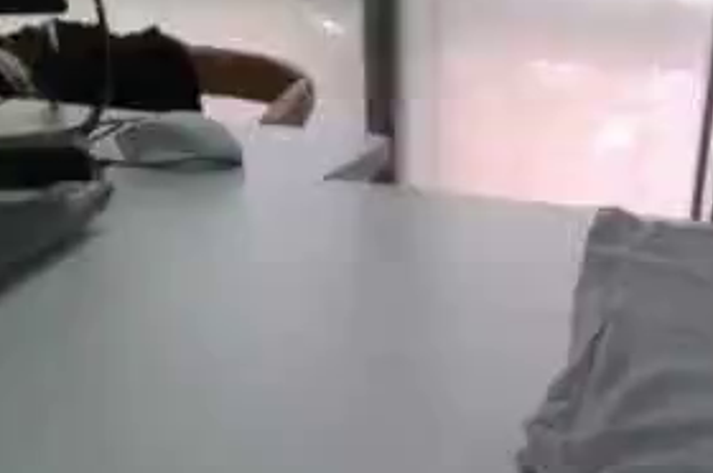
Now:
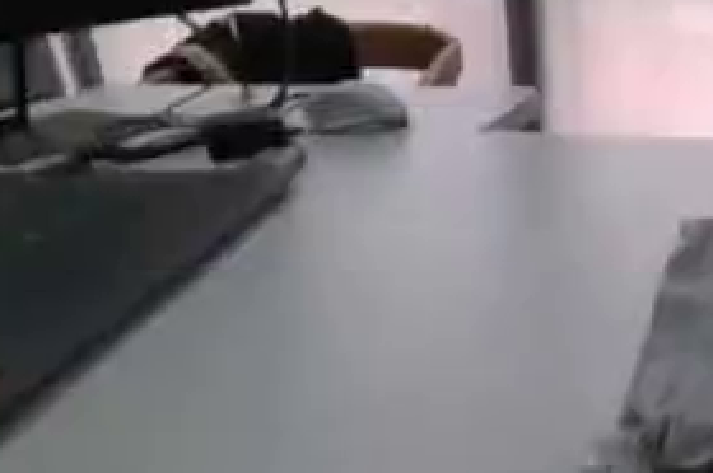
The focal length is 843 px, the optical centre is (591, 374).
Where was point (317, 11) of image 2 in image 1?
[153, 29]
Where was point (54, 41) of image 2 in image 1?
out of view
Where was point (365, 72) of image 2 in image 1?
[204, 100]
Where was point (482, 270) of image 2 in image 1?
[313, 344]
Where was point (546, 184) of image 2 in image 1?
[395, 243]
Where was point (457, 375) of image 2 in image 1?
out of view
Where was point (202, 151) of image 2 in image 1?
out of view
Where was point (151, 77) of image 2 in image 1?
out of view
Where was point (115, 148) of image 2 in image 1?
out of view
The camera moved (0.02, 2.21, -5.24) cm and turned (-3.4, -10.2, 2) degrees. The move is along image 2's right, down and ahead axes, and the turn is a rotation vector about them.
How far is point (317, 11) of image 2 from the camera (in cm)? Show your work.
Same point in image 1: (153, 29)
Lens distortion: small
Without the rotation = (153, 29) rotated by (3.4, 10.2, -2) degrees = (309, 9)
Parallax in x = 309 - 317 = -8 px, too small to triangulate
Depth ≈ 174.5 cm
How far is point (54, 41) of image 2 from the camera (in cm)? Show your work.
Same point in image 1: out of view, so can't triangulate
Depth ≈ 211.3 cm
